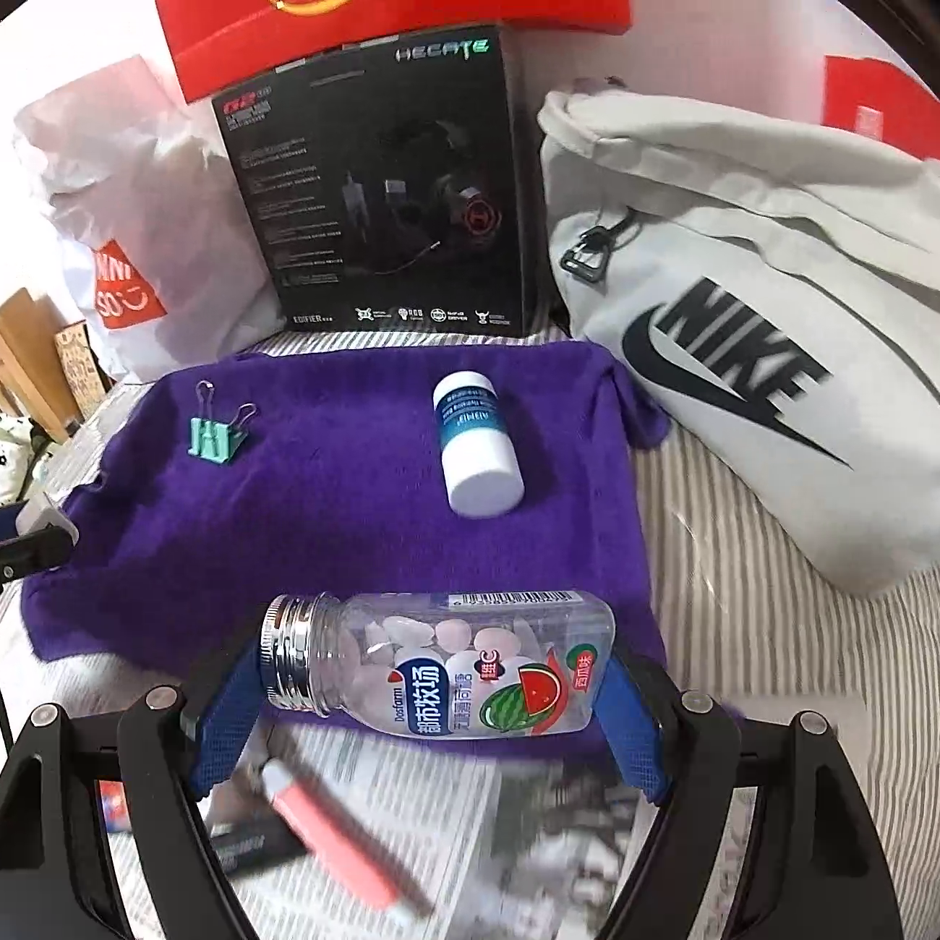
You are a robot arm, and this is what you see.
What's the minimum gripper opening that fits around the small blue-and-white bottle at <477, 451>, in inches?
It's about 1.3 inches across.
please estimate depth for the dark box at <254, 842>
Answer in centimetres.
About 12.6 centimetres.
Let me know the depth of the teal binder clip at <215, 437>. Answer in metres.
Around 0.269 metres.
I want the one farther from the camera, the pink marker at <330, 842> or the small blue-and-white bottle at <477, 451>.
The small blue-and-white bottle is the farther one.
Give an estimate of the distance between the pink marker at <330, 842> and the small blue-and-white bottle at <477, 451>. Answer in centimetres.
My estimate is 17.7 centimetres.
